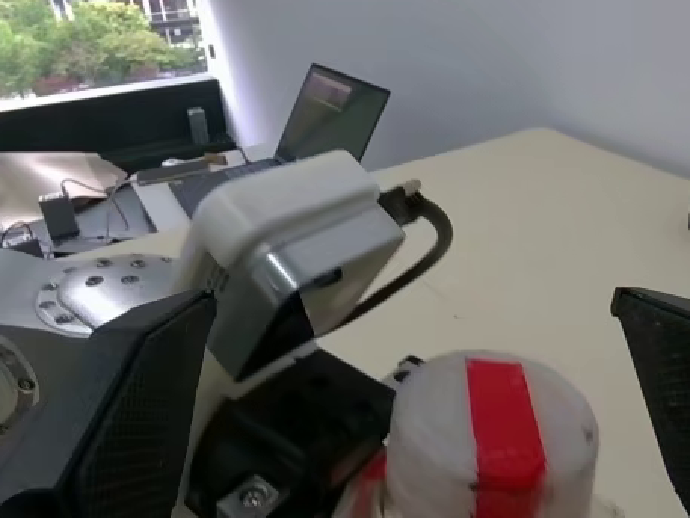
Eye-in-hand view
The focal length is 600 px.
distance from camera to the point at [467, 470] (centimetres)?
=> 8.2 centimetres
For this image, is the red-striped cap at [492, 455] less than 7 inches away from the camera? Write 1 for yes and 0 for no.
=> 1
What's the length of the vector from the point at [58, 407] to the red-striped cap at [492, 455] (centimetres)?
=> 5.6 centimetres
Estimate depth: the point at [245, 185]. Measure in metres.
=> 0.116 metres
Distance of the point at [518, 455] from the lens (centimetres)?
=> 8.4 centimetres
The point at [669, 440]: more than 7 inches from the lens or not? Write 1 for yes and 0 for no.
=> 0
